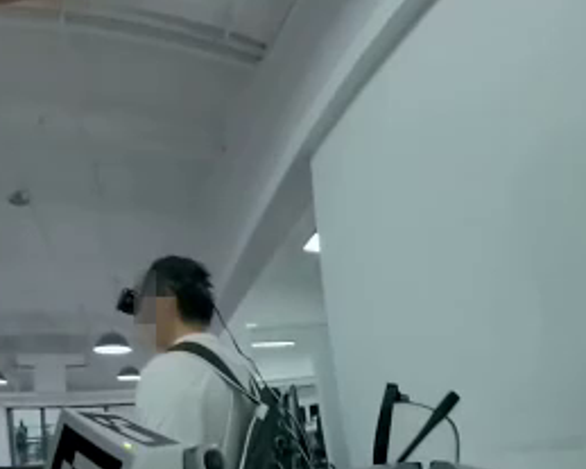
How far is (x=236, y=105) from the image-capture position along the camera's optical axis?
322.7cm

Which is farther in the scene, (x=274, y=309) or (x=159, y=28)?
(x=274, y=309)

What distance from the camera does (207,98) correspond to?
123.41 inches

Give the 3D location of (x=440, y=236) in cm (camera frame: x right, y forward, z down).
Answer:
(31.0, 68.9, -0.1)

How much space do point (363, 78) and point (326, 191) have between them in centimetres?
41.5

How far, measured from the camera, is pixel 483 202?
58.4 cm

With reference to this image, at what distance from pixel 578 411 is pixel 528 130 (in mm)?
492

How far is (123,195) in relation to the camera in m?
4.295

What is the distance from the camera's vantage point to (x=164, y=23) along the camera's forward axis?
2.291 m

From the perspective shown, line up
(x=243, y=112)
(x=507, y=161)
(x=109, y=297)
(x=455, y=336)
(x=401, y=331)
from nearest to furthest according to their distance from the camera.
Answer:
(x=507, y=161) → (x=455, y=336) → (x=401, y=331) → (x=243, y=112) → (x=109, y=297)

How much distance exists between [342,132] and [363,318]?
26.17 inches

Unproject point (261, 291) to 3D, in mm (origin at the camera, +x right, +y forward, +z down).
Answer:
(-462, 4982, 786)

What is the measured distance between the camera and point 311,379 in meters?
4.792

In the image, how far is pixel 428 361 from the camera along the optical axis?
0.667 m

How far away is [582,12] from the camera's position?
1.360 feet

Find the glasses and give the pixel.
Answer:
(388,413)

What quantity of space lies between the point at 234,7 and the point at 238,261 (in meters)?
1.687

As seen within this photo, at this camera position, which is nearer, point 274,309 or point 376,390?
point 376,390
